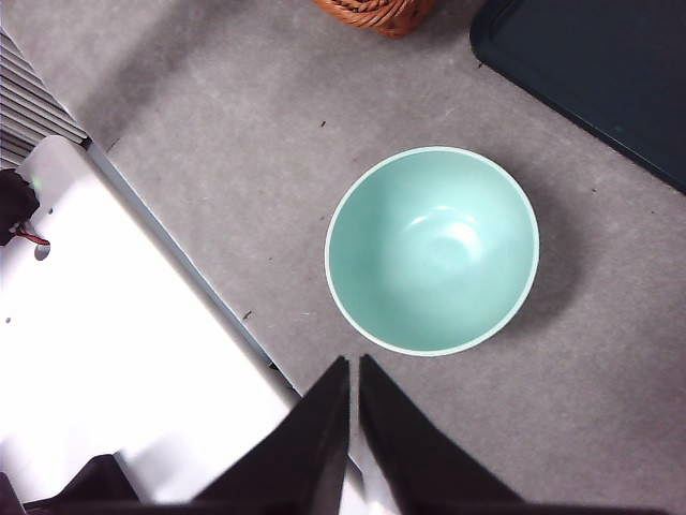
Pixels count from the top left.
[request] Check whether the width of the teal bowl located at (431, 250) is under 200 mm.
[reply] Yes.
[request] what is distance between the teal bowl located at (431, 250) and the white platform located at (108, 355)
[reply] 272 mm.
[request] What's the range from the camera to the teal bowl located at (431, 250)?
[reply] 321 mm.
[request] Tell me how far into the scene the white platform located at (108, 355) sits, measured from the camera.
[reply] 392 mm.
